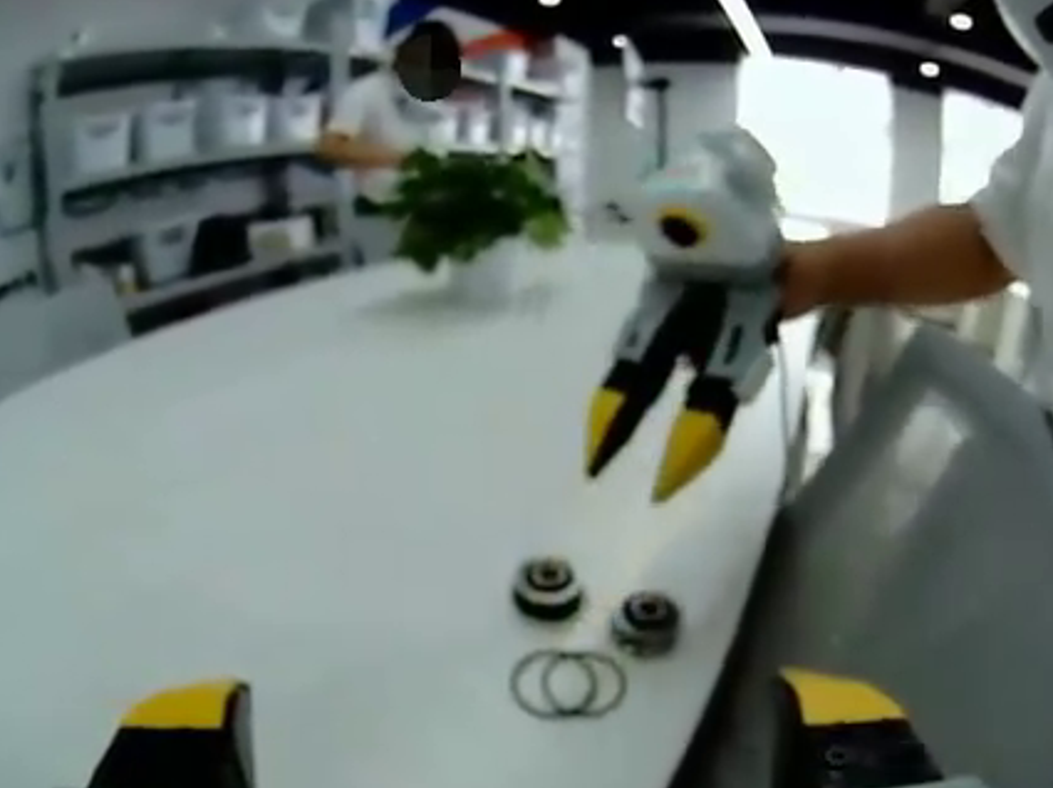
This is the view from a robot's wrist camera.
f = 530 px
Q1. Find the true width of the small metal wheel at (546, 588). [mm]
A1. 37 millimetres

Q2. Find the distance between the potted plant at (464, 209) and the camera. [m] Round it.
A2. 0.85 metres

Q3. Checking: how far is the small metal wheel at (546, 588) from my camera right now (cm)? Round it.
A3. 30 centimetres

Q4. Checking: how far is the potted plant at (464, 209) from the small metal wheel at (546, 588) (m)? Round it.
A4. 0.74 metres

